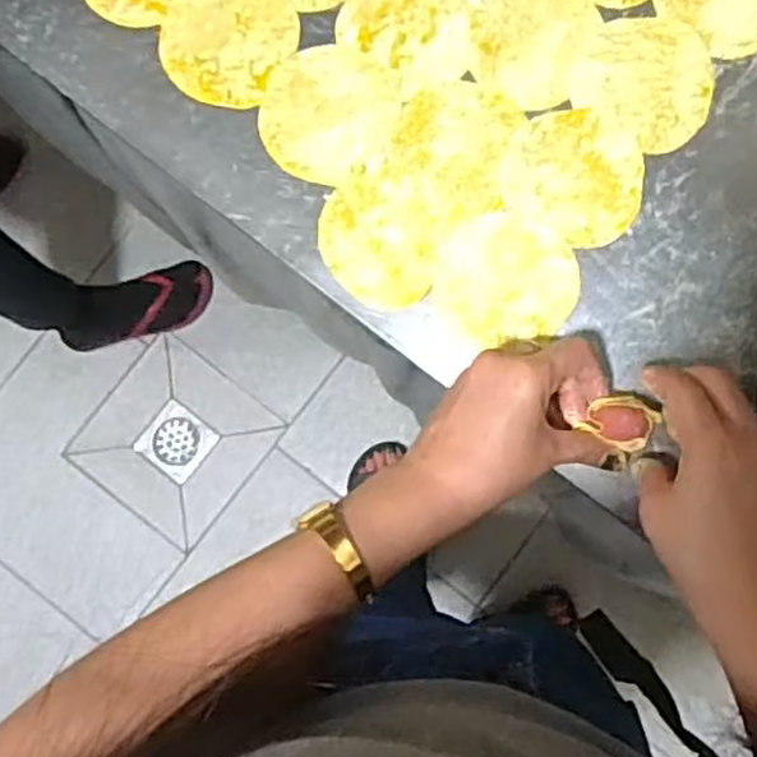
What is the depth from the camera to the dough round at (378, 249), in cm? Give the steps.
Opposite edges: (378, 170), (378, 310)
Real size parallel to the image plane ≈ 8.3 cm
Apparent size = 310 − 170 = 140 px
Focal length ≈ 860 px
Distance from the camera = focal length × real size / apparent size = 860 × 8.3 / 140 = 51.0 cm
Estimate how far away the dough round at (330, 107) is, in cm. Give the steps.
Opposite edges: (358, 51), (295, 178)
Real size parallel to the image plane ≈ 8.5 cm
Apparent size = √((358 − 295)² + (178 − 51)²) = 142 px
Distance from the camera = focal length × real size / apparent size = 860 × 8.5 / 142 = 51.5 cm
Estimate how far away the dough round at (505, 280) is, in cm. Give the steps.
Opposite edges: (433, 280), (581, 280)
Real size parallel to the image plane ≈ 8.6 cm
Apparent size = 581 − 433 = 148 px
Distance from the camera = focal length × real size / apparent size = 860 × 8.6 / 148 = 50.0 cm
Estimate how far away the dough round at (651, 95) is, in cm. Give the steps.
Opposite edges: (591, 39), (707, 119)
Real size parallel to the image plane ≈ 8.5 cm
Apparent size = √((707 − 591)² + (119 − 39)²) = 141 px
Distance from the camera = focal length × real size / apparent size = 860 × 8.5 / 141 = 51.8 cm
